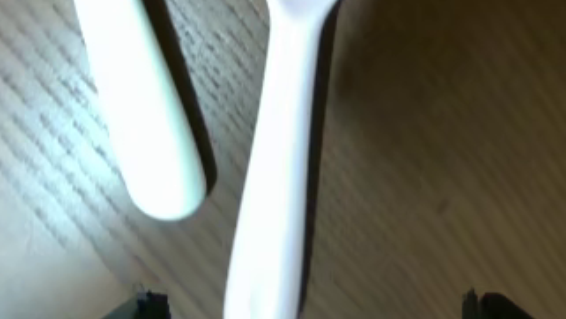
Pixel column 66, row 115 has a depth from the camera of 16 cm.
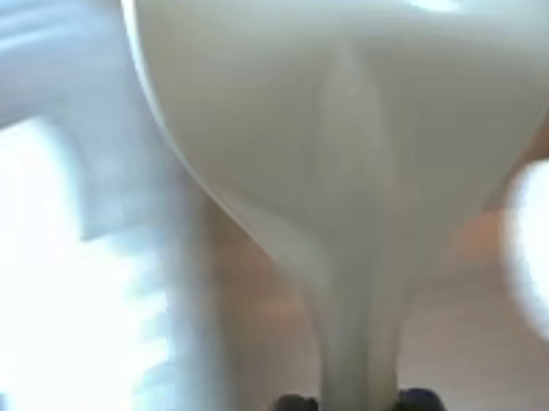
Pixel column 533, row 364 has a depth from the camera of 30 cm.
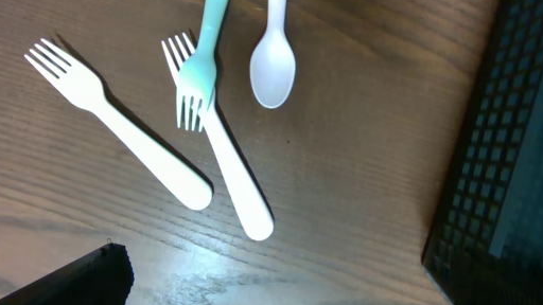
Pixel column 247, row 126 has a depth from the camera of 26 cm.
